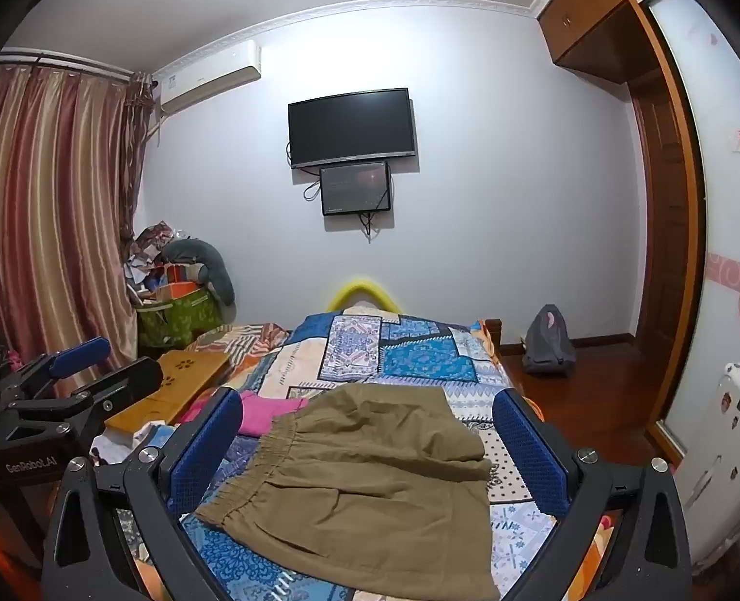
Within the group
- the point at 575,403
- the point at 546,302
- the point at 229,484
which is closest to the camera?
the point at 229,484

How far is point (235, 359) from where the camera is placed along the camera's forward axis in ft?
3.69

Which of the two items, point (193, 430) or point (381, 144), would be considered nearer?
point (193, 430)

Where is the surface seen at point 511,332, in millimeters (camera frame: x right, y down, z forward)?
(947, 211, 1832)

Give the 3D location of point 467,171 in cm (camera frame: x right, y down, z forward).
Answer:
(57.3, -76.1, 158.4)

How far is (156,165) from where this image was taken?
1.73 m

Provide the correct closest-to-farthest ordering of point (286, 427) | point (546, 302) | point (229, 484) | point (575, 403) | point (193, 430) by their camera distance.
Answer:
point (193, 430) → point (229, 484) → point (286, 427) → point (575, 403) → point (546, 302)

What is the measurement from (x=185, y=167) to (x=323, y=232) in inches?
47.10

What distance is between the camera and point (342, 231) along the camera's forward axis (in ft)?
5.77

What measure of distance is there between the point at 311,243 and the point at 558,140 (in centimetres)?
175.5

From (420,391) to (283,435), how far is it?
28.8 centimetres

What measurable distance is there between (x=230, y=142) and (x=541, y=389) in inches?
96.73

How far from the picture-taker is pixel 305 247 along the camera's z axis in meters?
1.81

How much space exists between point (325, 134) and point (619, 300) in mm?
2329

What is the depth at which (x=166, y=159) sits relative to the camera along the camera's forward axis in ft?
5.62

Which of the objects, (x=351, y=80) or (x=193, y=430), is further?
(x=351, y=80)

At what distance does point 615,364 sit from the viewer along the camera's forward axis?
4.895 feet

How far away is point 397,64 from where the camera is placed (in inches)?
55.93

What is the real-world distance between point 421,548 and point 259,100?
221.2 cm

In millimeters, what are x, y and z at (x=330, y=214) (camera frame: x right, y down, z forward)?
(-225, -499, 1672)

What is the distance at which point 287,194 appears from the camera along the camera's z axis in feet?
5.67

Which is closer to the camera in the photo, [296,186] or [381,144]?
[381,144]

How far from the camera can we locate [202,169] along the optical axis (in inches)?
67.68
